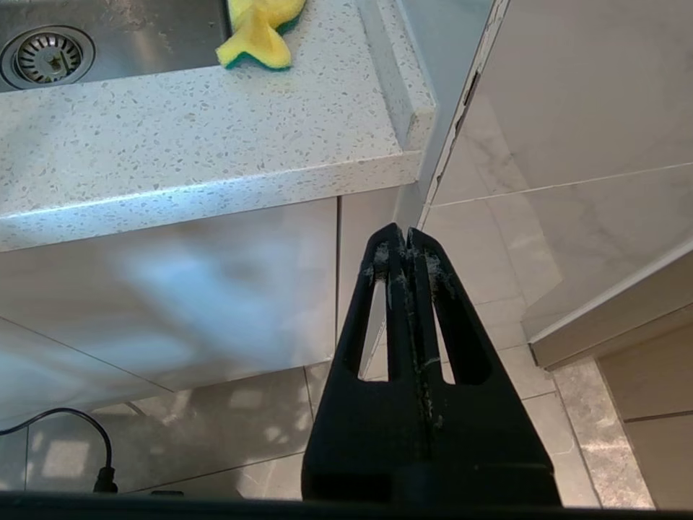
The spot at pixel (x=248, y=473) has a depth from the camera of 952 mm.
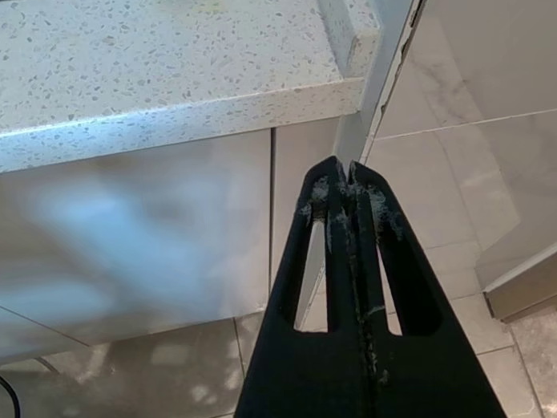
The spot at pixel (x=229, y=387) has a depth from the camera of 991 mm.
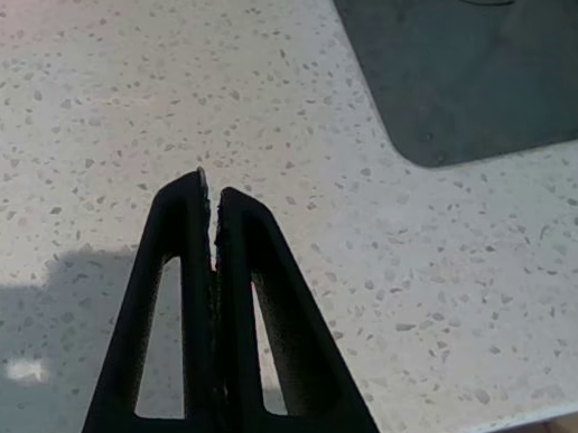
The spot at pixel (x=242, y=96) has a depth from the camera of 307 mm.
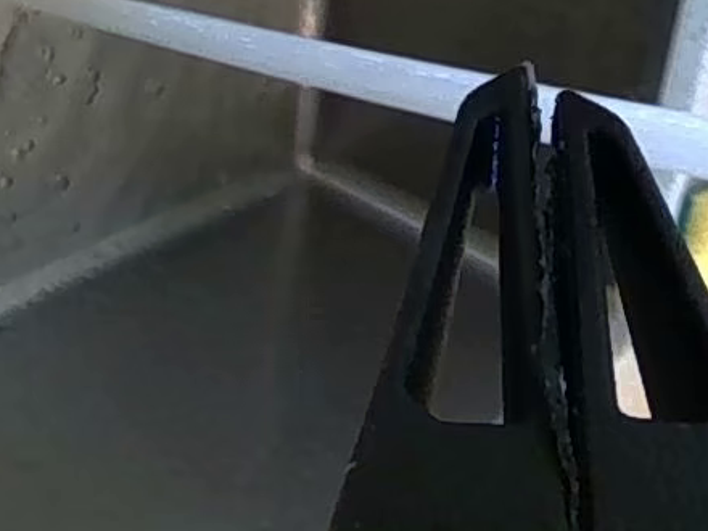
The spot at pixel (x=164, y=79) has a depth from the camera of 502 mm.
